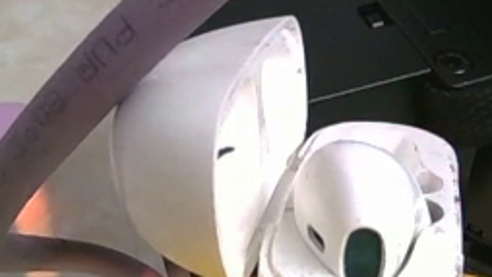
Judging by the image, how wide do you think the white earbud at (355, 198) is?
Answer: That'd be about 1.3 centimetres.
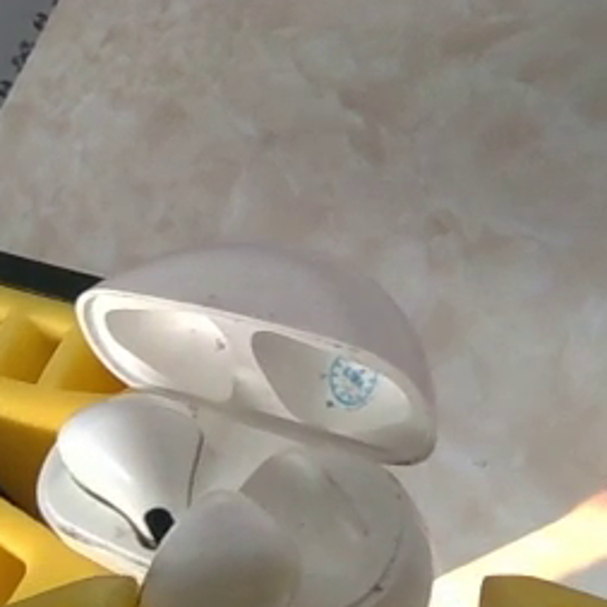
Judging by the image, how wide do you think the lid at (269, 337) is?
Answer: That'd be about 2.2 centimetres.
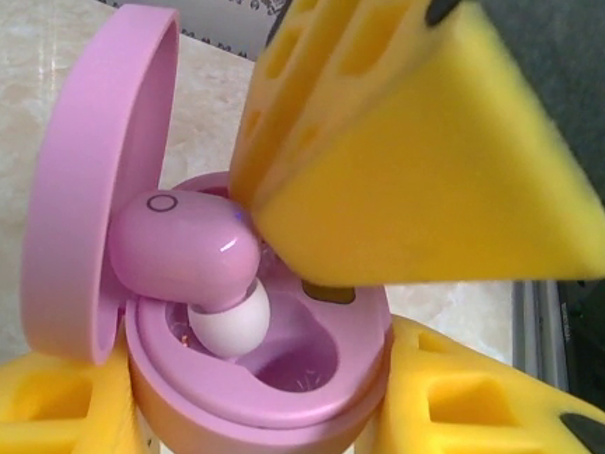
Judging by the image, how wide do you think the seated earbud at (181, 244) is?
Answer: That'd be about 1.6 centimetres.
